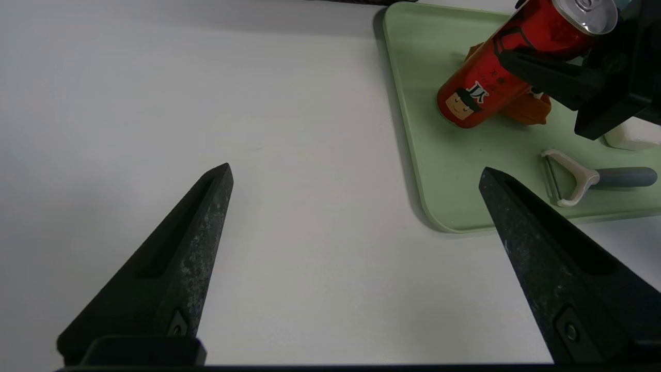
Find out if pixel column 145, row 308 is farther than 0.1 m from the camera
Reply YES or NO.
NO
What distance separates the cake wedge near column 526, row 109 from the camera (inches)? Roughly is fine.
14 in
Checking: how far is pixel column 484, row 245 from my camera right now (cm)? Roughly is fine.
32 cm
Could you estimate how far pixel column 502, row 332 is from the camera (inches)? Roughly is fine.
12 in
